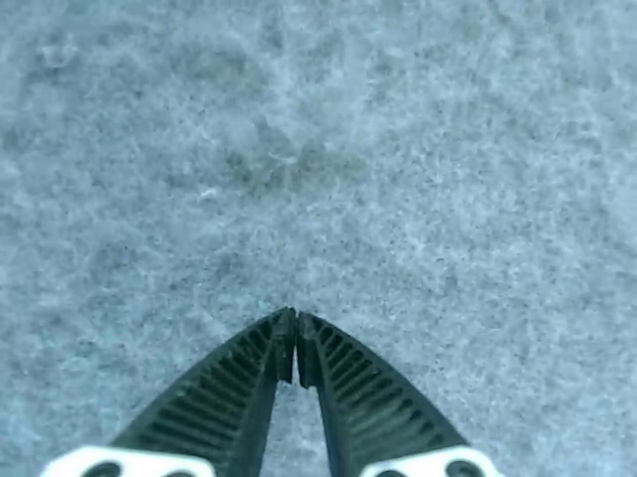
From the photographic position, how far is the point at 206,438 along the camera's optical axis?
3.20 inches

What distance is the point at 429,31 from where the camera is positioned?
0.494 feet

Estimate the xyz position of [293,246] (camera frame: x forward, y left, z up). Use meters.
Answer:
(0.139, 0.011, -0.002)

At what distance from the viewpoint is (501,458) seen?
0.431 ft

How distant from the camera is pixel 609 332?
0.451 feet

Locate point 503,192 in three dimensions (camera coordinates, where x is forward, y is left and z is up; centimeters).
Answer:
(14.3, -5.5, 1.5)

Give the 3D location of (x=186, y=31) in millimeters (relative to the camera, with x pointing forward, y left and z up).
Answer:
(149, 47, 69)

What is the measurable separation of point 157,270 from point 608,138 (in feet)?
0.491

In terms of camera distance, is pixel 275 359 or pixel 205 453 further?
pixel 275 359

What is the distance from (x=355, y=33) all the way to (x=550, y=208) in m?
0.085

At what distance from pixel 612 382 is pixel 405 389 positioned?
0.082 meters

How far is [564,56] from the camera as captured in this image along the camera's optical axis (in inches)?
5.92

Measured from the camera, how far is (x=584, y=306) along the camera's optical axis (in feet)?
0.454

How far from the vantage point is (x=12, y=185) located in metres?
0.140

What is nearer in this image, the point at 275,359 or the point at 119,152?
the point at 275,359

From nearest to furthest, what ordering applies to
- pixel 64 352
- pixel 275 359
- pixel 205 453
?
pixel 205 453, pixel 275 359, pixel 64 352

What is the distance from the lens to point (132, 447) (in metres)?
0.077

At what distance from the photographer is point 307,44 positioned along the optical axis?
0.488ft

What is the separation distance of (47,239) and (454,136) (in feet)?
0.430

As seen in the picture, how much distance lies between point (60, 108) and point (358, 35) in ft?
0.327

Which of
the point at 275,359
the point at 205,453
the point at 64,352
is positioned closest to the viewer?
the point at 205,453
